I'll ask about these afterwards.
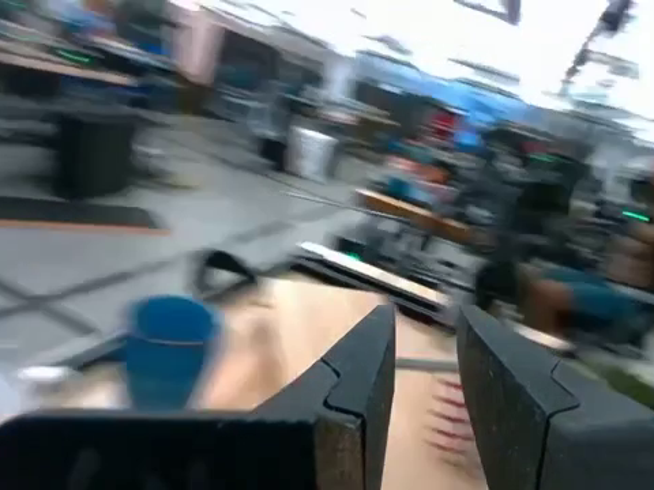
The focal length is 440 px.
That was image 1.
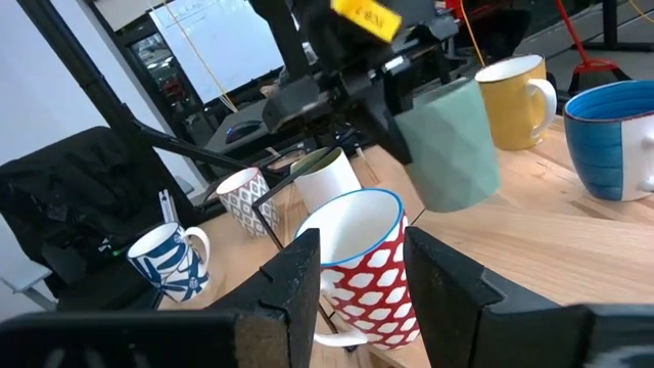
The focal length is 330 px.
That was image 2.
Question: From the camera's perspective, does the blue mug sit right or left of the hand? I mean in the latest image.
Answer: right

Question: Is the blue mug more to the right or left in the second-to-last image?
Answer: left

